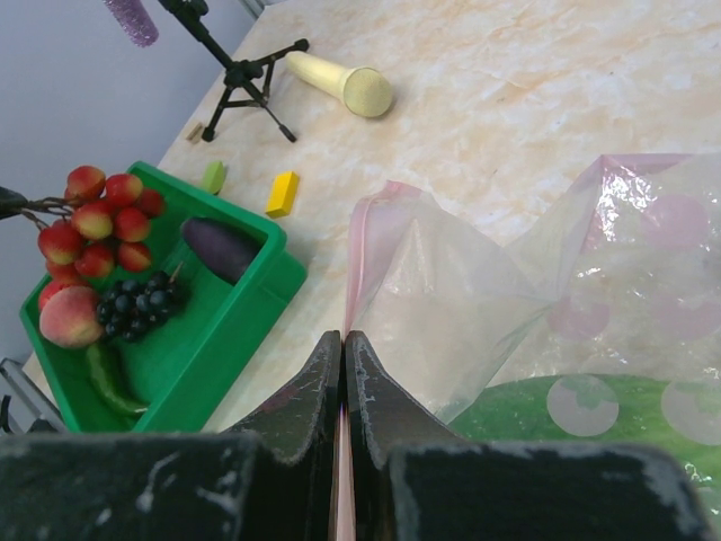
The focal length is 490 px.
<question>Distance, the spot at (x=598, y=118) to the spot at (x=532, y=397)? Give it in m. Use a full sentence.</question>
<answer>The distance of the spot at (x=598, y=118) from the spot at (x=532, y=397) is about 0.221 m.</answer>
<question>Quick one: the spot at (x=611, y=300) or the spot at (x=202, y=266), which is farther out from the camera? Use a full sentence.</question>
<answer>Of the spot at (x=202, y=266) and the spot at (x=611, y=300), the more remote from the camera is the spot at (x=202, y=266).</answer>
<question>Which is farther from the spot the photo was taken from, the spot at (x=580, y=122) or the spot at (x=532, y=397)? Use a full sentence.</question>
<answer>In terms of distance to the camera, between the spot at (x=580, y=122) and the spot at (x=532, y=397) the larger belongs to the spot at (x=580, y=122).</answer>
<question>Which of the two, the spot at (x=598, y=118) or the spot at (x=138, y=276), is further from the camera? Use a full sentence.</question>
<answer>Between the spot at (x=598, y=118) and the spot at (x=138, y=276), the one lying at greater depth is the spot at (x=138, y=276).</answer>
